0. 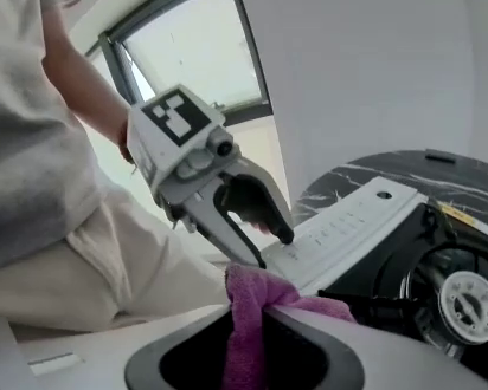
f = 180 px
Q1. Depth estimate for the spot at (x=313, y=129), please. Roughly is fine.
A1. 29 inches from the camera.

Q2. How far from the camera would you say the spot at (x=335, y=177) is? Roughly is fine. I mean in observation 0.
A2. Maybe 18 inches.

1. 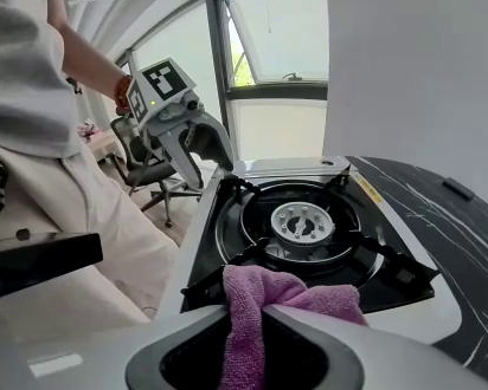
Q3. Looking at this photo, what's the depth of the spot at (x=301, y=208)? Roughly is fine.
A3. The spot at (x=301, y=208) sits about 8 inches away.

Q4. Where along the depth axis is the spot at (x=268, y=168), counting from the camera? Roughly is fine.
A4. 12 inches, roughly.

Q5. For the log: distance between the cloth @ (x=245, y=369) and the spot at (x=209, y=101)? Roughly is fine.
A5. approx 79 inches

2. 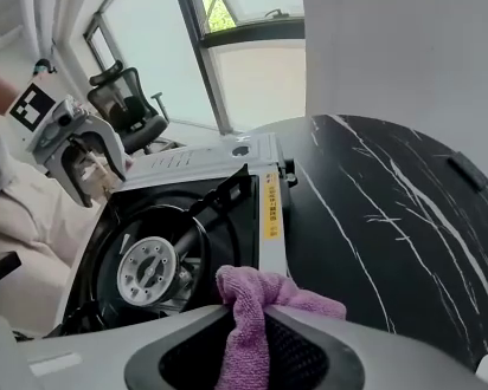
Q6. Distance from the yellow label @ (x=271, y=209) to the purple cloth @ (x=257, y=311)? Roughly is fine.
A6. It comes to 4 inches.

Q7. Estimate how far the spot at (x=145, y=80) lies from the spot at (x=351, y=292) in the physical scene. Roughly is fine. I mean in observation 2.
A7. About 110 inches apart.

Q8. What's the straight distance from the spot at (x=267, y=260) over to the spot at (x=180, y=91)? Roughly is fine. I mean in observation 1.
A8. Approximately 10 inches.

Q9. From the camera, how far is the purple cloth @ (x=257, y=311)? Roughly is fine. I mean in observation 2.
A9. About 3 inches.

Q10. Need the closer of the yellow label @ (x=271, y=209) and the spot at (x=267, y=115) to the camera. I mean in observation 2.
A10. Pretty sure it's the yellow label @ (x=271, y=209).

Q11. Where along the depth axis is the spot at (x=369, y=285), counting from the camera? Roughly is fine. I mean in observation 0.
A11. The depth is 5 inches.

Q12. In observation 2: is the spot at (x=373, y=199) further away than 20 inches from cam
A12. Nope.

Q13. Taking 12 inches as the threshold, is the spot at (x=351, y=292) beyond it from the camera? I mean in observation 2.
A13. Nope.

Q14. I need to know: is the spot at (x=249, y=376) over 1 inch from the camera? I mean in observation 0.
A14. Yep.

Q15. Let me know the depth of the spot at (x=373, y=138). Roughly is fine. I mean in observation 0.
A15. It's roughly 27 inches from the lens.

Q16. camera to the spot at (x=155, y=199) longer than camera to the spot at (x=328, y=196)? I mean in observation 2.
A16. Nope.

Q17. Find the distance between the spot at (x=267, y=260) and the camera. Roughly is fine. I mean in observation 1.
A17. Maybe 6 inches.

